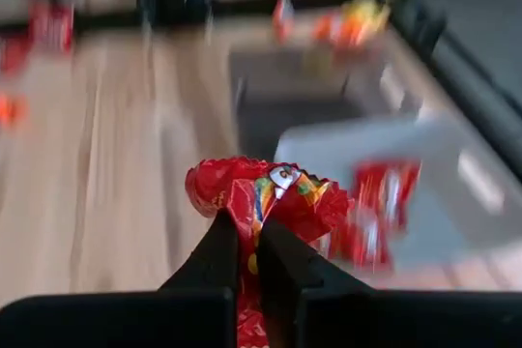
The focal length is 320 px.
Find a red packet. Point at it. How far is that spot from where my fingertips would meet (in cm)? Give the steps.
Where the fingertips would meet: pixel (252, 228), depth ≈ 10.9 cm
Red packet: pixel (51, 25), depth ≈ 50.9 cm
Ahead = object depth − fingertip depth = 50.9 − 10.9 = 40.0 cm
Right of the fingertips ≈ -28.8 cm
Down from the fingertips ≈ -26.2 cm
Total distance = √(ahead² + right² + down²) = √(40.0² + (-28.8)² + (-26.2)²) = 55.8 cm
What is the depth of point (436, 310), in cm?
3.5
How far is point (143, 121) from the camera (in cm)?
43.1
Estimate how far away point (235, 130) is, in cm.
41.9
